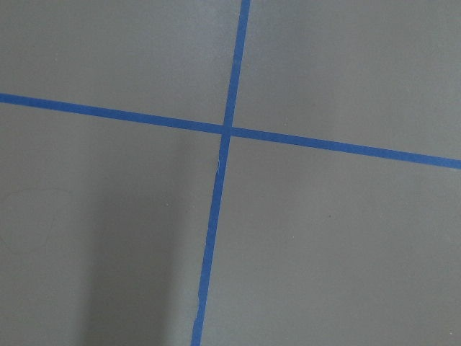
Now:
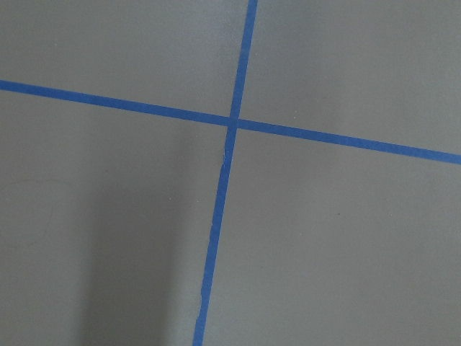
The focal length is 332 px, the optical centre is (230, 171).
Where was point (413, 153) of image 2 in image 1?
[399, 157]
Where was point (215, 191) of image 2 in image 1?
[211, 196]
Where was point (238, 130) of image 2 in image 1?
[232, 137]
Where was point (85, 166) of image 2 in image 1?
[85, 174]
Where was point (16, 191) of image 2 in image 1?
[19, 199]
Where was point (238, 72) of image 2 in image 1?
[231, 82]
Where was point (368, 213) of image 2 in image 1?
[357, 215]
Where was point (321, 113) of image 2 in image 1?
[311, 120]
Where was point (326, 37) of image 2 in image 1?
[314, 48]
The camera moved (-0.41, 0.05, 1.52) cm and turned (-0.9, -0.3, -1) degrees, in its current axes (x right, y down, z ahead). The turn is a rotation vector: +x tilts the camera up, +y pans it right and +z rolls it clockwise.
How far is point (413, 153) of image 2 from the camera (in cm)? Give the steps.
Same point in image 1: (399, 157)
Lens distortion: small
Corrected for the turn = (399, 157) rotated by (0.9, 0.3, 1) degrees = (402, 155)
Parallax in x = 402 - 413 = -11 px
Pixels from centre = 402 - 230 = 172 px
Depth = (focal length × move right - pixels from centre × move ahead) / parallax = (332 × (-0.41) - 172 × 1.52) / (-11) = (-136.12 - 261.44) / (-11) = -397.56 / (-11) = 36.1 cm
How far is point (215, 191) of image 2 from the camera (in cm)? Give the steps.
Same point in image 1: (211, 196)
Lens distortion: small
Corrected for the turn = (211, 196) rotated by (0.9, 0.3, 1) degrees = (212, 190)
Parallax in x = 212 - 215 = -3 px, too small to triangulate
Depth ≈ 35.2 cm
